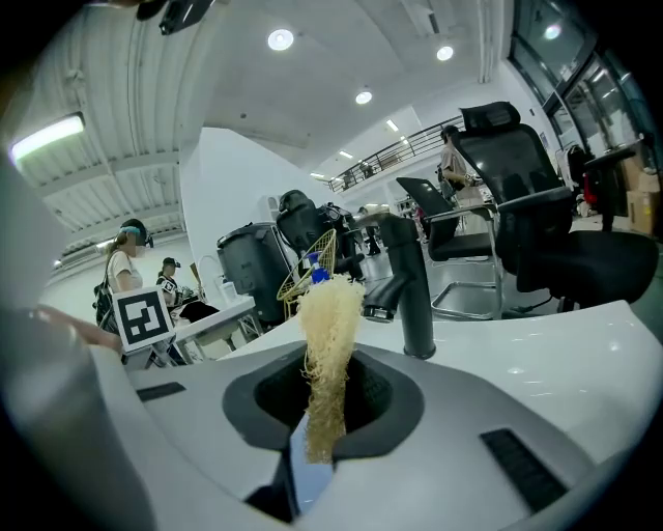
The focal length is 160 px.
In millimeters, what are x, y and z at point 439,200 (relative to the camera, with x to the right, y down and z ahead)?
(811, -474, 974)

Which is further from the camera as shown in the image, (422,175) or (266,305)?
(422,175)

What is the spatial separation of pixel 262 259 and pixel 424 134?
629.2cm

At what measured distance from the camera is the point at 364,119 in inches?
169.74

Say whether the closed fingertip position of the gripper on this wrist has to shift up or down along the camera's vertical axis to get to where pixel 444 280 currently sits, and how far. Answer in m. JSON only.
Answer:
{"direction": "down", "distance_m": 0.111}

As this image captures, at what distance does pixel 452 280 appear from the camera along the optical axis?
1355 mm

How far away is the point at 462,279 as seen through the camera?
1285 millimetres

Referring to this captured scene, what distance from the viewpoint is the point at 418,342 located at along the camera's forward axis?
0.175 metres

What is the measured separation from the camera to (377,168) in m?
5.235

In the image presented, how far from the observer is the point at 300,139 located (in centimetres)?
539.2

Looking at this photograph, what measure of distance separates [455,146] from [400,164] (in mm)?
5154

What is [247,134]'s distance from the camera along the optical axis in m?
4.286

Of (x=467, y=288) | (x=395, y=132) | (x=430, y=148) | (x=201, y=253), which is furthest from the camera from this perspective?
(x=395, y=132)

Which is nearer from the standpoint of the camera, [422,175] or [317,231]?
[317,231]

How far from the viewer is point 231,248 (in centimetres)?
132.8

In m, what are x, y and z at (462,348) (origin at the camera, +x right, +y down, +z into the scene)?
(0.172, 0.109, 0.153)

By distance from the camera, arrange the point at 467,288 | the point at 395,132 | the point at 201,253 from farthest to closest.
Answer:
the point at 395,132 > the point at 201,253 > the point at 467,288

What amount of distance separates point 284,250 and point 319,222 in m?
0.578

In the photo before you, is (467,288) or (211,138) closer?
(467,288)

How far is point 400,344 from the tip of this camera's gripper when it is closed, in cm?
16.9

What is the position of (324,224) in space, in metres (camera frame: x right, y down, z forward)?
(-0.042, -0.314, 1.199)

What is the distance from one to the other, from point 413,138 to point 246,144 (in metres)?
5.244

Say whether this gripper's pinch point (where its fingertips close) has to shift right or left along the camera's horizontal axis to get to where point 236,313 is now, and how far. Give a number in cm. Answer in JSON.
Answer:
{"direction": "left", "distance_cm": 50.0}

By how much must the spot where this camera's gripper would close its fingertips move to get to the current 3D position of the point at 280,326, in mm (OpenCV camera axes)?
(-132, 118, 301)

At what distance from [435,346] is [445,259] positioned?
83.5 centimetres

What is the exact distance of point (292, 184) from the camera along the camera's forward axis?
132.35 inches

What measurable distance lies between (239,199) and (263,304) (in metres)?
2.004
